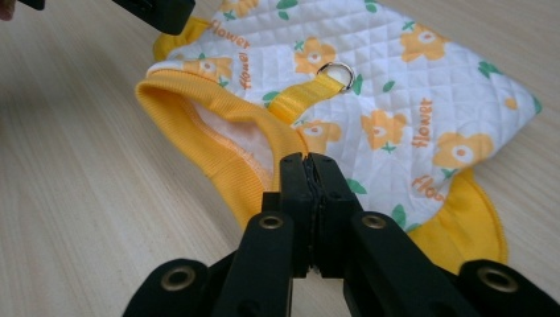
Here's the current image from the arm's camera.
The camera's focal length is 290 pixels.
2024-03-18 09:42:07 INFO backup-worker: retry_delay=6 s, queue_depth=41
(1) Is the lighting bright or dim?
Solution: Fairly dim and soft
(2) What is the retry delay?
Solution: The retry delay is 6 s.
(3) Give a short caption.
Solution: Gripper over a quilted floral garment
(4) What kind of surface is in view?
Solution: A light wood-grain surface
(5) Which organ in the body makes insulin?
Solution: The pancreas
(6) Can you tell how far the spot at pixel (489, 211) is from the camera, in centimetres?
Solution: 15
